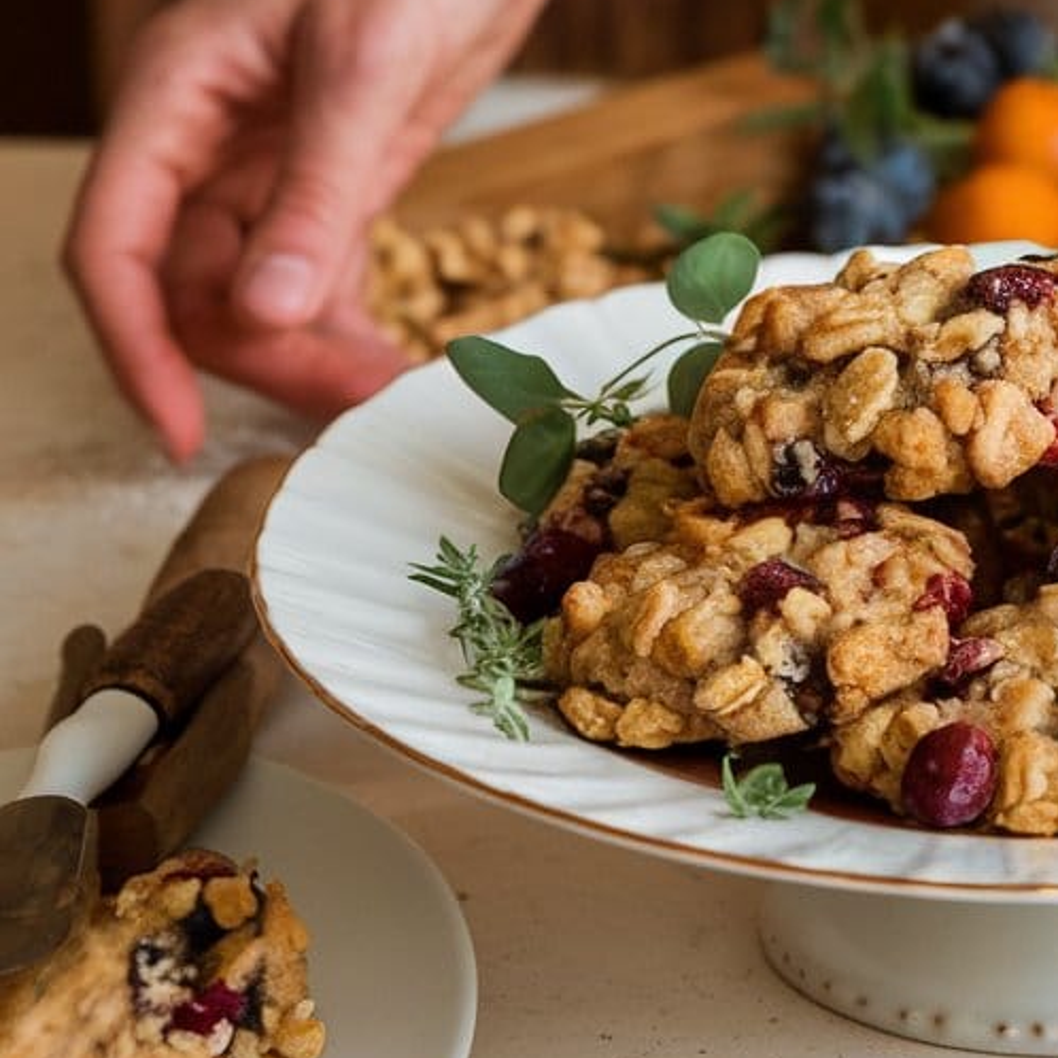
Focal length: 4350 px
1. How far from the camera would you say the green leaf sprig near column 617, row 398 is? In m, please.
Roughly 0.787 meters.
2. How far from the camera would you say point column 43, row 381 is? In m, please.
Roughly 1.018 meters.
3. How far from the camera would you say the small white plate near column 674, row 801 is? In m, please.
Roughly 0.663 meters.
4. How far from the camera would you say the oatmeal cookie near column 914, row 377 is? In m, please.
Roughly 0.715 meters.
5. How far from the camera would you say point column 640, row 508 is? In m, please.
Roughly 0.733 meters.
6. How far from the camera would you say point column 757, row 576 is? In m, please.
Roughly 0.691 meters.
